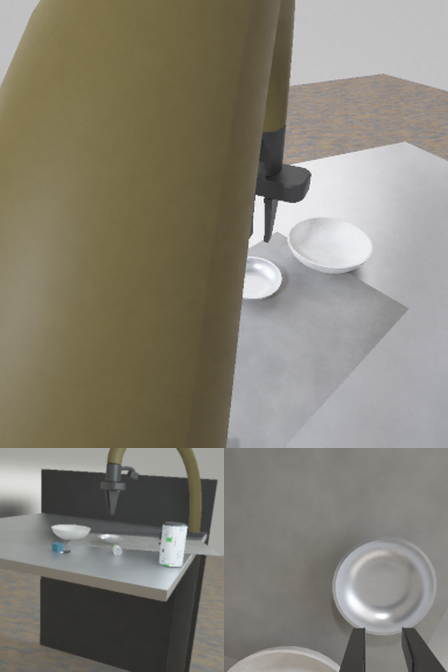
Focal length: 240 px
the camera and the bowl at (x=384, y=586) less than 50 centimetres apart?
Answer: Yes
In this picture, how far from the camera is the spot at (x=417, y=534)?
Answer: Approximately 22.8 centimetres
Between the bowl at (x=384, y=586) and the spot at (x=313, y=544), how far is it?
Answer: Approximately 8.2 centimetres
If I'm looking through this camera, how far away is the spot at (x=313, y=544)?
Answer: Approximately 24.1 centimetres
